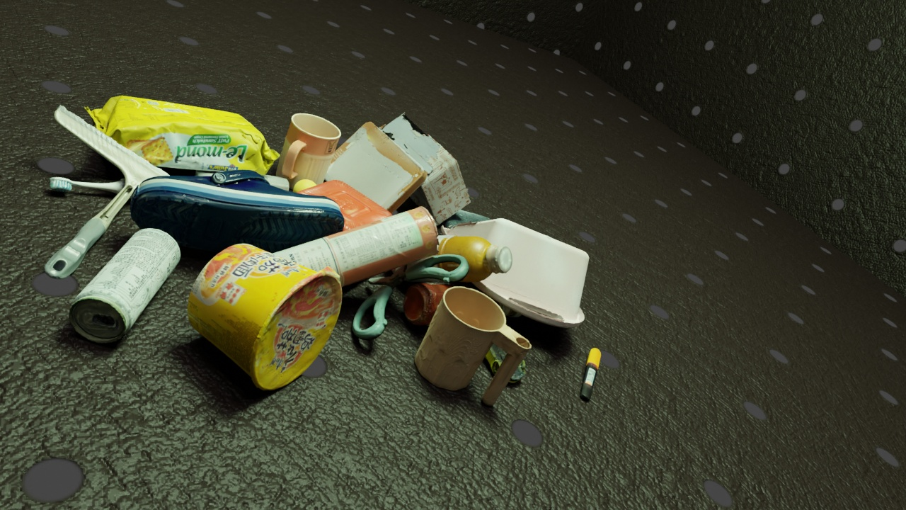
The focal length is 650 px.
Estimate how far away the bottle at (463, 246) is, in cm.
92.2
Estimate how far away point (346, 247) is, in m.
0.791
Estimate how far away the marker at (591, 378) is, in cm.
95.6
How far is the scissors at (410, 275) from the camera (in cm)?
84.5
